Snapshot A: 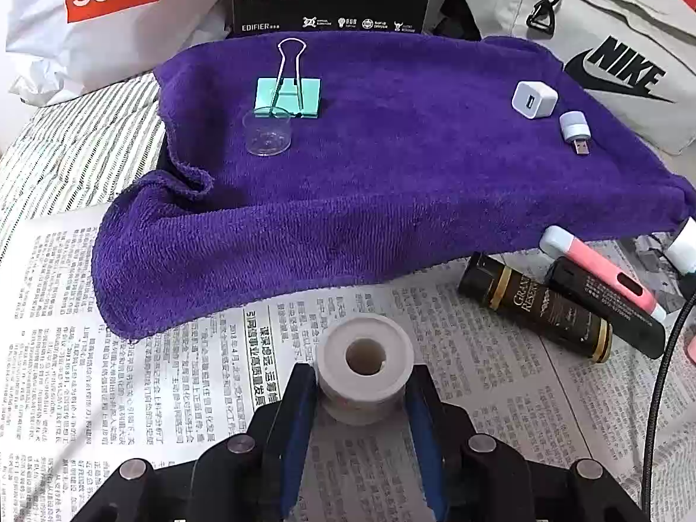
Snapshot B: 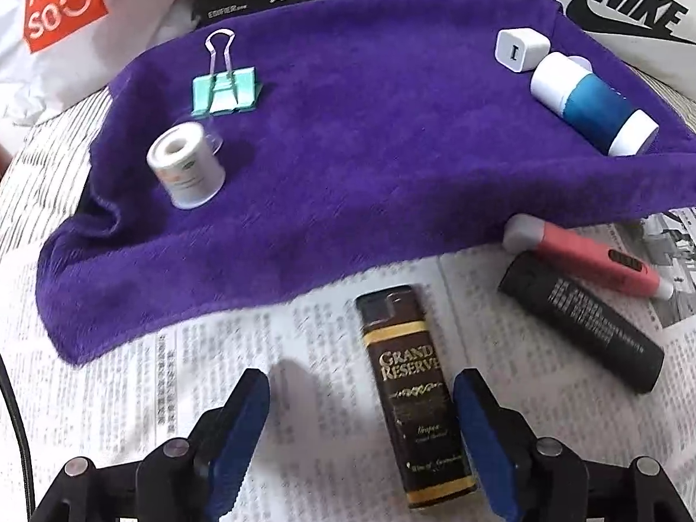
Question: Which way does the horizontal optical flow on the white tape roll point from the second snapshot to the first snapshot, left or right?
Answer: right

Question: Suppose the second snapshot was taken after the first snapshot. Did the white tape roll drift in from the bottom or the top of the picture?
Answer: the bottom

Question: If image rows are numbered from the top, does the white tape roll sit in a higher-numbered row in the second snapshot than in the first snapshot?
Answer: no

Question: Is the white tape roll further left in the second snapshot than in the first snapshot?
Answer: yes

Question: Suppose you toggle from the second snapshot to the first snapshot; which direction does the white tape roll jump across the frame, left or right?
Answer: right

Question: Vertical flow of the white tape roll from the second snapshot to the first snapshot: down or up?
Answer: down

